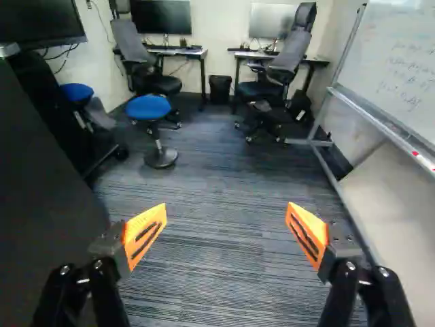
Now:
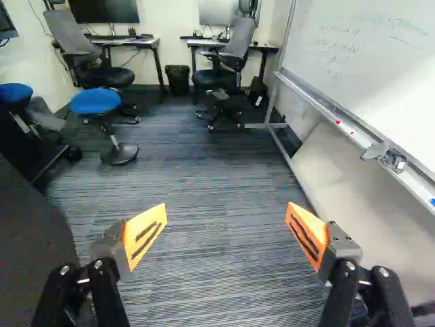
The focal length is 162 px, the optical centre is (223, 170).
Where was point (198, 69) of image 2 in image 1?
[241, 80]
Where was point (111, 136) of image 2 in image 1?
[156, 140]
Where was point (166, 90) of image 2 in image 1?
[206, 98]
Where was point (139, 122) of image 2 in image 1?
[180, 128]
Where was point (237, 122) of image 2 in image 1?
[276, 136]
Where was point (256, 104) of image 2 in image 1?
[297, 118]
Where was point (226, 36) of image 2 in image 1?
[274, 49]
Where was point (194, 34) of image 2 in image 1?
[242, 46]
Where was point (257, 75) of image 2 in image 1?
[300, 88]
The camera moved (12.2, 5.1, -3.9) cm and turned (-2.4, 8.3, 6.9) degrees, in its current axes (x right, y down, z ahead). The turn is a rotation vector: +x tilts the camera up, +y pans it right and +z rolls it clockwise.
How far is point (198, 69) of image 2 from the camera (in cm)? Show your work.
In image 1: (241, 80)
Lens distortion: small
Without the rotation = (241, 80) rotated by (2.4, -8.3, -6.9) degrees = (206, 71)
Shift in x = 206 - 198 = 8 px, too small to triangulate
Depth: about 267.1 cm
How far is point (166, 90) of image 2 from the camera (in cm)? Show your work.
In image 1: (206, 98)
Lens distortion: small
Without the rotation = (206, 98) rotated by (2.4, -8.3, -6.9) degrees = (172, 92)
Shift in x = 172 - 166 = 6 px, too small to triangulate
Depth: about 280.4 cm
